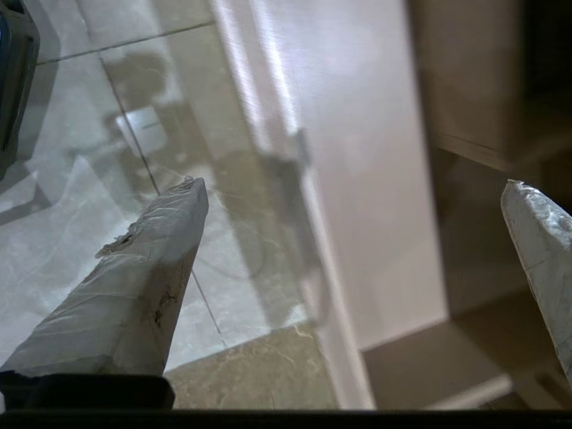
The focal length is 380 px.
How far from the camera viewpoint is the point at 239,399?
2.212 ft

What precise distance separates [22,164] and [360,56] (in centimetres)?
53.9

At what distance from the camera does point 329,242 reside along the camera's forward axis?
0.438m

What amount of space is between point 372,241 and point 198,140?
33.9 cm

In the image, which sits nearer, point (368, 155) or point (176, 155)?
point (368, 155)

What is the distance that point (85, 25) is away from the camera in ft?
1.863

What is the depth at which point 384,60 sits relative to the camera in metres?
0.393

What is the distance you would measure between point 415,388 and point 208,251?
41.6cm

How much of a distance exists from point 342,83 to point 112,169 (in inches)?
16.57

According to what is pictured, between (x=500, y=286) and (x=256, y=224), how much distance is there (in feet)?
1.333

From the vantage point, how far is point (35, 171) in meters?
0.633

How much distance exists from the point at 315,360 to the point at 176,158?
426 millimetres

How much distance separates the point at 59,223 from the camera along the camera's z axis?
0.666 meters

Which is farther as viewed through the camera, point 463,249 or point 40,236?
point 40,236

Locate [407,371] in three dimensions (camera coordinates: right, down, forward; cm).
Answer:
(14.9, 19.3, 45.9)

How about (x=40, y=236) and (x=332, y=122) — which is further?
(x=40, y=236)

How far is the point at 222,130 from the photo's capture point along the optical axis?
2.083 feet

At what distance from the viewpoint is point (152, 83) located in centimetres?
60.1

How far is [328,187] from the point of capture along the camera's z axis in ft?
1.376

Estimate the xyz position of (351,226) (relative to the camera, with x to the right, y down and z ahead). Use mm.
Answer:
(76, 14, 438)

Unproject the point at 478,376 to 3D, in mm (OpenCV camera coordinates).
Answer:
(220, 186, 421)
